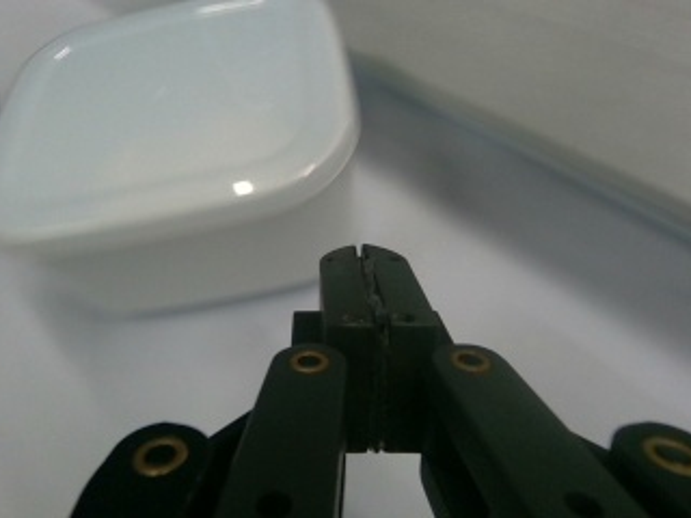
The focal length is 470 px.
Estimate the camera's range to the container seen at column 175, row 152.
approximately 0.141 m
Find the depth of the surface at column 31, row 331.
approximately 0.189 m
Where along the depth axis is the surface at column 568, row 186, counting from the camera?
approximately 0.194 m
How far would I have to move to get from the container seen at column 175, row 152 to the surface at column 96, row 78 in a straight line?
approximately 0.058 m
